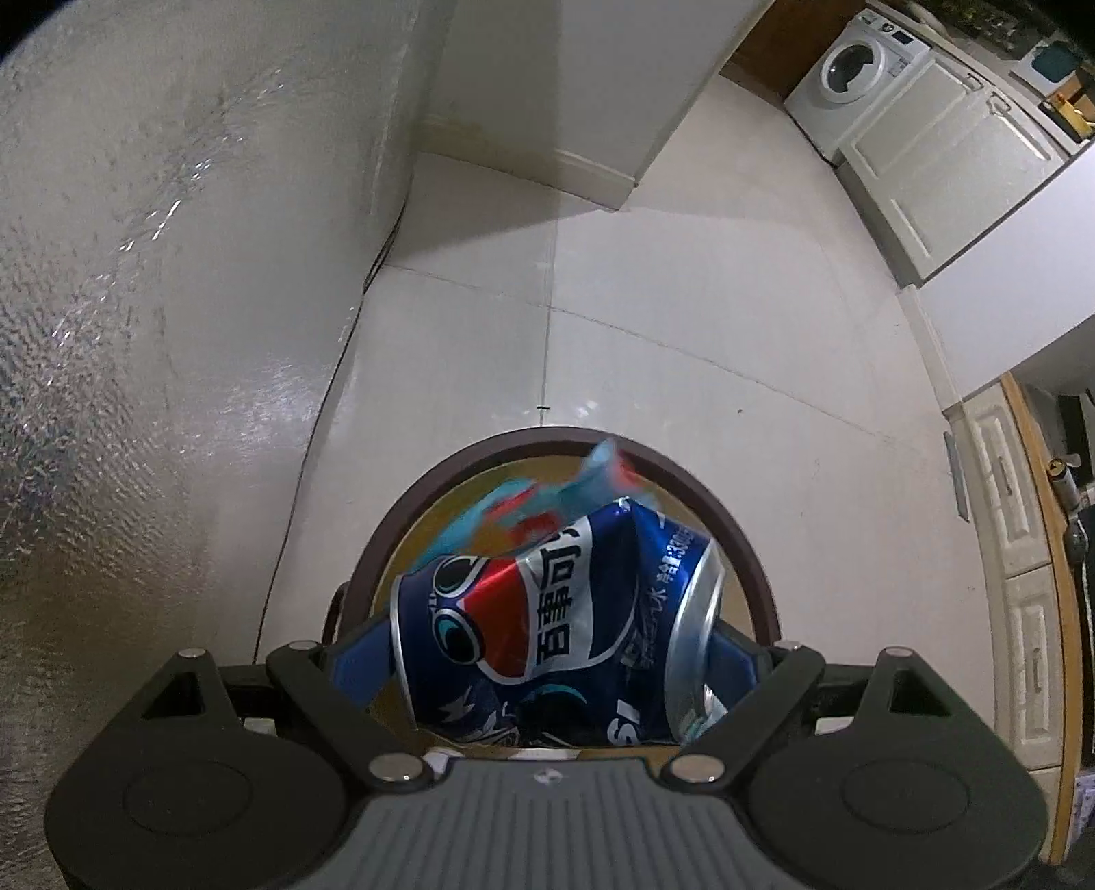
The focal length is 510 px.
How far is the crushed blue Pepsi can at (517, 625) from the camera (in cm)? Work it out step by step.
True span: about 8.3 cm
Edge pixels: (391, 631), (714, 617)
Apparent span = sqrt((714 - 391)^2 + (631 - 617)^2) = 323 px
Distance = focal length * true span / apparent span = 510 * 8.3 / 323 = 13.1 cm
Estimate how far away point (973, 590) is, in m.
0.880
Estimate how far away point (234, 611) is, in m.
0.327
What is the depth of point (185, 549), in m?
0.226
